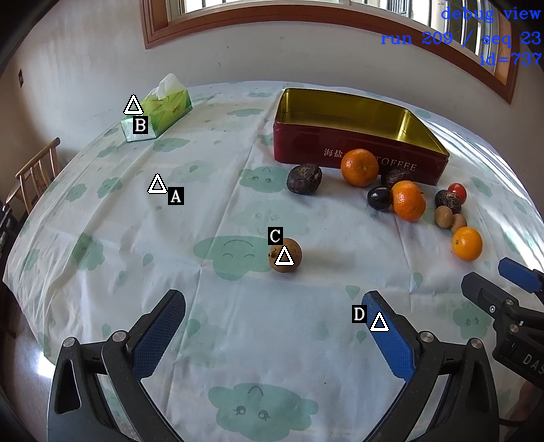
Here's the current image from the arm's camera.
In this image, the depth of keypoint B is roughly 71.9 cm.
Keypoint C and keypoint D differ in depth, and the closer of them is keypoint D.
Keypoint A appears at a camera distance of 22.8 cm.
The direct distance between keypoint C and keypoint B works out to 110.6 cm.
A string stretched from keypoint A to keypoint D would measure 26.3 cm.
